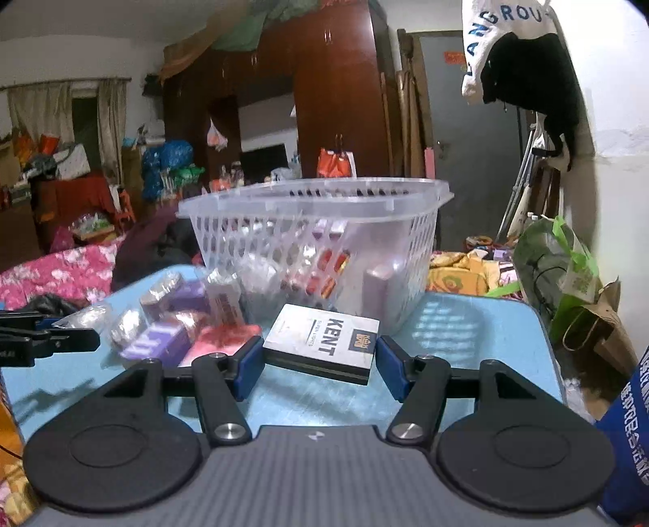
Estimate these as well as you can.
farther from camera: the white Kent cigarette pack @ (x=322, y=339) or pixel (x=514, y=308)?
Pixel (x=514, y=308) is deeper.
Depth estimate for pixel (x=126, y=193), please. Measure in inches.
Approximately 118.2 in.
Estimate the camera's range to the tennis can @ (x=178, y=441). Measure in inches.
This photo doesn't show any tennis can.
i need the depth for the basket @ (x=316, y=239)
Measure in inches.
I'd say 9.4 in.
